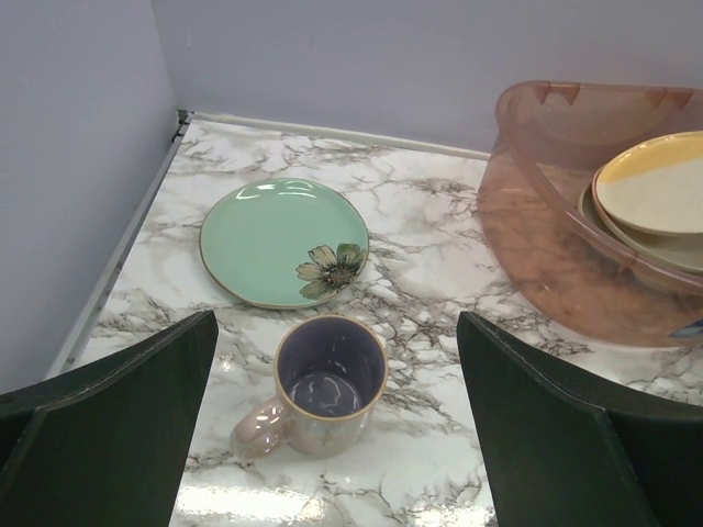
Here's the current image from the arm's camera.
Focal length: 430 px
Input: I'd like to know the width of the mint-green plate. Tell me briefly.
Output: The width of the mint-green plate is 20 cm.
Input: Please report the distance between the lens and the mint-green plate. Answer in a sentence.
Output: Along the camera's viewing axis, the mint-green plate is 52 cm out.
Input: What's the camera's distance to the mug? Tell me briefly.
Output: The mug sits 39 cm from the camera.
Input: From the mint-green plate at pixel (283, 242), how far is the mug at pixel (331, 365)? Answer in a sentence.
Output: As the crow flies, the mint-green plate at pixel (283, 242) to the mug at pixel (331, 365) is 19 cm.
